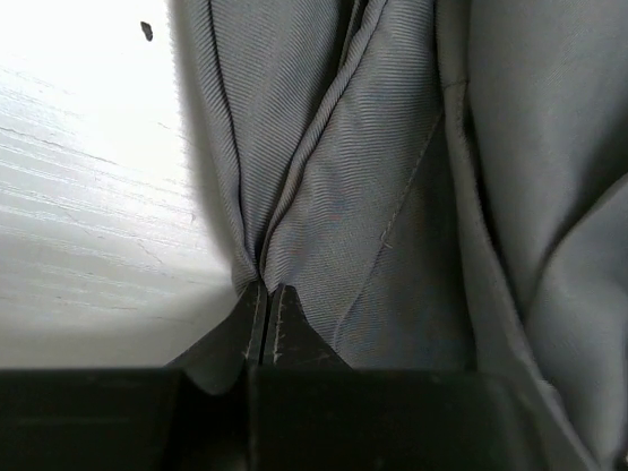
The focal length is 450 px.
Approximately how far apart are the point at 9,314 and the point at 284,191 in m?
0.086

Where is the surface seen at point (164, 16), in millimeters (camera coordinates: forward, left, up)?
(124, 42, 62)

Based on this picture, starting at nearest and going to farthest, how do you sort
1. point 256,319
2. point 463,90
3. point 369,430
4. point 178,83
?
point 369,430 < point 256,319 < point 178,83 < point 463,90

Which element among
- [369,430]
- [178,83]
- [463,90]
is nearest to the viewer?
[369,430]

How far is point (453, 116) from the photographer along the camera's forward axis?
0.158m

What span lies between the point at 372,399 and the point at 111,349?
4.63 inches

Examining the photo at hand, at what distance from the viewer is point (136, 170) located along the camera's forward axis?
4.94 inches

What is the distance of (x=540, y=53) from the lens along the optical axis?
0.135 meters

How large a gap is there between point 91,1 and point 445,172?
129 millimetres

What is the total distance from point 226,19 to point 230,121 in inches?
1.10

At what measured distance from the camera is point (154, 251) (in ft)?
0.432

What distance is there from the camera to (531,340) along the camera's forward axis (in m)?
0.142

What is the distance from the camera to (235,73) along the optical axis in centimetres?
13.0

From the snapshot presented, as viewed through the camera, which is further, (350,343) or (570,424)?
(350,343)

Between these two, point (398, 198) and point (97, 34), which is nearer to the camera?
point (97, 34)

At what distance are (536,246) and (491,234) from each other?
0.59 inches

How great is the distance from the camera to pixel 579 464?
0.123 meters

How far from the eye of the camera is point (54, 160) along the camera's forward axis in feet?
0.372

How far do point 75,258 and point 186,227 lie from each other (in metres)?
0.033

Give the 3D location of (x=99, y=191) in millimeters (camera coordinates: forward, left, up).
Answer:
(121, 60, 12)

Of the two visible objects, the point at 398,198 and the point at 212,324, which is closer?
the point at 212,324

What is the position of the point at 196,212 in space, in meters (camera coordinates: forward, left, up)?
(0.137, 0.037, 0.007)

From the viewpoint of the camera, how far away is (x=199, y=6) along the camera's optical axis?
12.3cm
